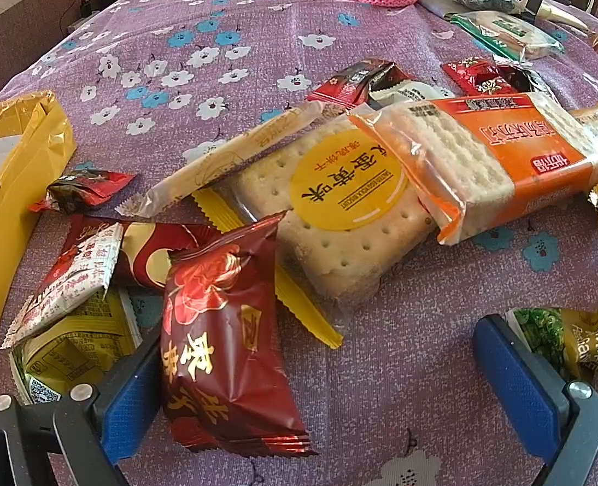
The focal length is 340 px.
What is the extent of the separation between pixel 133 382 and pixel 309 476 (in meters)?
0.060

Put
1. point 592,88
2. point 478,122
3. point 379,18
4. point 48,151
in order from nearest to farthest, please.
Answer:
point 478,122, point 48,151, point 592,88, point 379,18

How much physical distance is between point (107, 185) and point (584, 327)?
20.9 cm

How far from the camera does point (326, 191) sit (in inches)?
4.85

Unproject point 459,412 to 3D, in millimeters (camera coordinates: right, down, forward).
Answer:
(52, 58, 93)

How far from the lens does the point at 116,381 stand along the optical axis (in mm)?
76

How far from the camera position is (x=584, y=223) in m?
0.125

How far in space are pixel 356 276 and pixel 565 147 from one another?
0.356 ft

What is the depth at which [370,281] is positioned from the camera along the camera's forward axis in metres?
0.111

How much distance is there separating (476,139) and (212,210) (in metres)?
0.105

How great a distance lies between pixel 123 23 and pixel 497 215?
481mm

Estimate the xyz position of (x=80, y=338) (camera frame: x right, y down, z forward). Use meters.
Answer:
(-0.075, 0.034, 0.095)

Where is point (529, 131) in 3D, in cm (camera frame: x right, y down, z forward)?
(9.6, -4.6, 11.2)

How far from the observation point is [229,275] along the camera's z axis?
0.089 metres

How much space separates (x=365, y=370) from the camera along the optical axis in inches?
4.16

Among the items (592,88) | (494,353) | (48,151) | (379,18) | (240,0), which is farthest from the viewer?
(240,0)

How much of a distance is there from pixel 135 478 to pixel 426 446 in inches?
3.94

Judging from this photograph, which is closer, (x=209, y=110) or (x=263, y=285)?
(x=263, y=285)

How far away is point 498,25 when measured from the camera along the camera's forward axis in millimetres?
221

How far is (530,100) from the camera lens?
0.127 meters

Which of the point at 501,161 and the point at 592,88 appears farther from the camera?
the point at 592,88

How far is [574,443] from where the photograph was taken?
43 mm

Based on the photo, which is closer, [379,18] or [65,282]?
[65,282]
